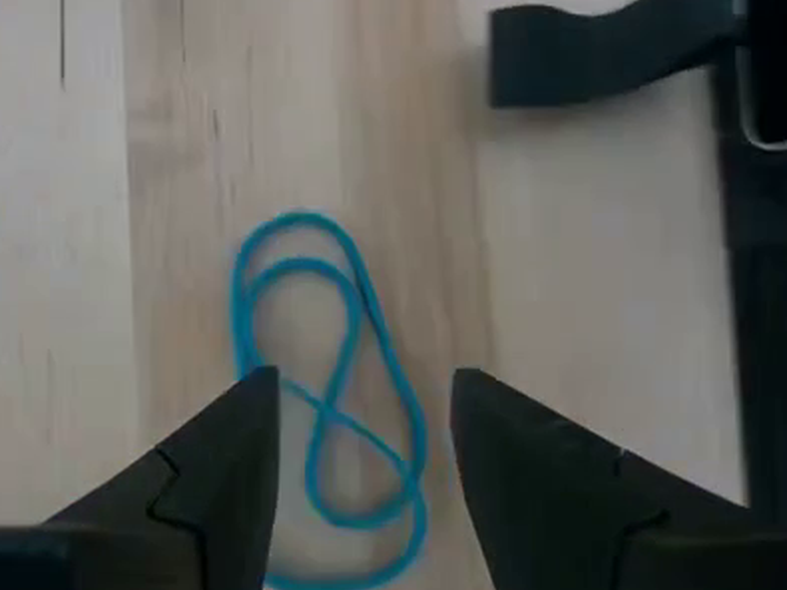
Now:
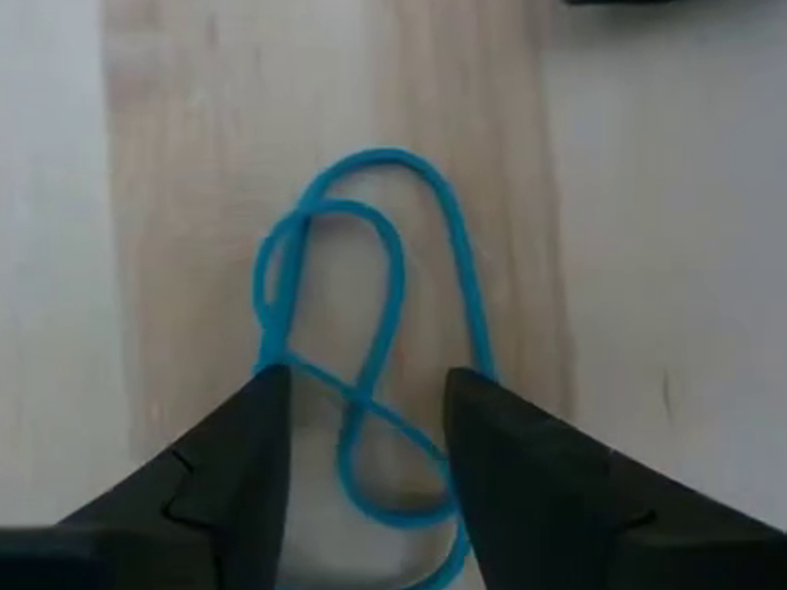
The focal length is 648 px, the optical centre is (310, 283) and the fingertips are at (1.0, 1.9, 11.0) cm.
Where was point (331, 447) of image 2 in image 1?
[302, 453]
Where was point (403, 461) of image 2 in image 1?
[364, 466]
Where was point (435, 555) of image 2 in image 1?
[391, 548]
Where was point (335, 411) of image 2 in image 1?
[305, 422]
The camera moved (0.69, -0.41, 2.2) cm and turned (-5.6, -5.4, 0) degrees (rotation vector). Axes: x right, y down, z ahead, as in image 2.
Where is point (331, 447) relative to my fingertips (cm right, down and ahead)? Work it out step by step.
Match in image 1: (302, 453)
Lens distortion: small
Without the rotation = (302, 453) rotated by (5.6, 5.4, 0) degrees = (363, 387)
Shift in y = 387 − 447 = -60 px
Pixels from centre = 387 − 283 = 104 px
Depth = (focal length × move down − pixels from centre × move ahead) / shift = (648 × (-0.41) − 104 × 2.2) / (-60) = (-265.68 − 228.8) / (-60) = -494.48 / (-60) = 8.2 cm
Right of the camera = (x − centre x) × depth / focal length = (331 − 310) × 8.2 / 648 = 0.3 cm
Down from the camera = (y − centre y) × depth / focal length = (447 − 283) × 8.2 / 648 = 2.1 cm
From the fingertips = (right, down, depth) − fingertips = (0.3, 2.1, 8.2) − (1.0, 1.9, 11.0) = (-0.7, 0.2, -2.8) cm
Is that point where the fingertips would close? maybe
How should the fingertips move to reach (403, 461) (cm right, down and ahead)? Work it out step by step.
Match in image 1: (364, 466)
Lens distortion: small
Without the rotation = (364, 466) rotated by (5.6, 5.4, 0) degrees = (424, 401)
Shift in y = 401 − 461 = -60 px
Pixels from centre = 401 − 283 = 118 px
Depth = (focal length × move down − pixels from centre × move ahead) / shift = (648 × (-0.41) − 118 × 2.2) / (-60) = (-265.68 − 259.6) / (-60) = -525.28 / (-60) = 8.8 cm
Right of the camera = (x − centre x) × depth / focal length = (403 − 310) × 8.8 / 648 = 1.3 cm
Down from the camera = (y − centre y) × depth / focal length = (461 − 283) × 8.8 / 648 = 2.4 cm
From the fingertips = (right, down, depth) − fingertips = (1.3, 2.4, 8.8) − (1.0, 1.9, 11.0) = (0.3, 0.5, -2.2) cm
Is that point where the fingertips would close? yes
